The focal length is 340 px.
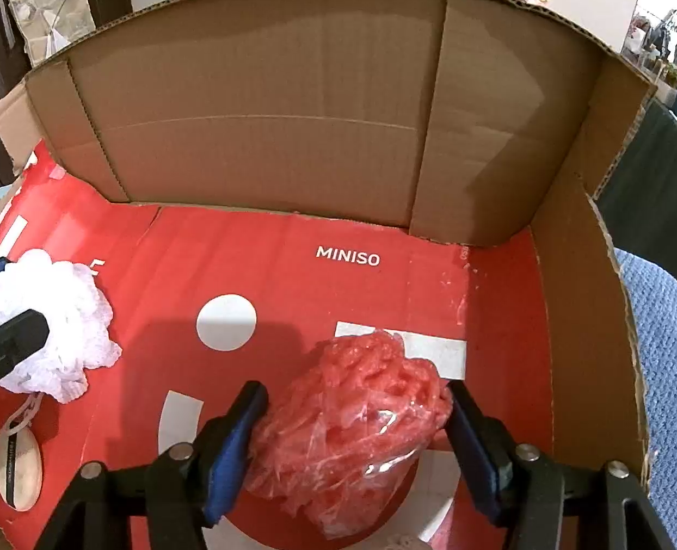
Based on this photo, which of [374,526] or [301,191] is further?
[301,191]

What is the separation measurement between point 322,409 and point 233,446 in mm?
28

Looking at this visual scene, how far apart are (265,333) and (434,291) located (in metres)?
0.088

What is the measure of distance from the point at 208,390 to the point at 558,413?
0.492 ft

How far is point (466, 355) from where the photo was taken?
0.488 ft

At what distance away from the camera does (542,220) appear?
145 millimetres

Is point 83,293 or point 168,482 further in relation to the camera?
point 83,293

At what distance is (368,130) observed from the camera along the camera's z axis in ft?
0.473

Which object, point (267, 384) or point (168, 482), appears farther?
point (267, 384)

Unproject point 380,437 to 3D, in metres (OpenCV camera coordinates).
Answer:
(0.011, 0.044, 0.083)

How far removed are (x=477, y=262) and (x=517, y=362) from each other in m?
0.065

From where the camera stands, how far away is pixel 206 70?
13.0 centimetres

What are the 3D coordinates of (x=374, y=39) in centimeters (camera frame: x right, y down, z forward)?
(1.3, -9.4, 10.8)

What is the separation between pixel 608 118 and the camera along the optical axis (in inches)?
3.40

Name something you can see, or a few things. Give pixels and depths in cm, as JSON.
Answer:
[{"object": "wrapped red pouf", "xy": [347, 436], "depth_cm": 8.3}]

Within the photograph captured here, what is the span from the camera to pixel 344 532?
0.276 ft

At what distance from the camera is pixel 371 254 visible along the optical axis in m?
0.182

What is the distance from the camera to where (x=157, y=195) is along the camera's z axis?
0.210 metres
